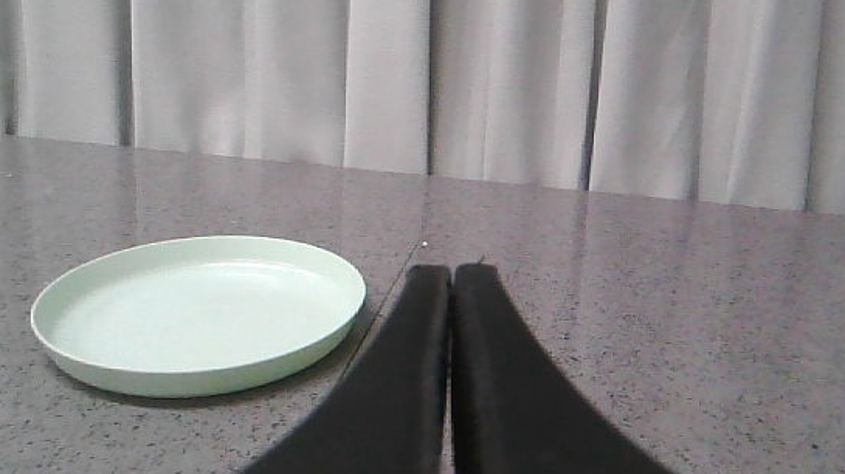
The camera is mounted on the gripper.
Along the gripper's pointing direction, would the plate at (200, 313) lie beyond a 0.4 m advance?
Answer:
Nope.
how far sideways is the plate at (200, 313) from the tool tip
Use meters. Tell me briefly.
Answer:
Around 0.151 m to the left.
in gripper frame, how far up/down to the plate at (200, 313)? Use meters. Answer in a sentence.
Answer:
You'd move 0.203 m down.
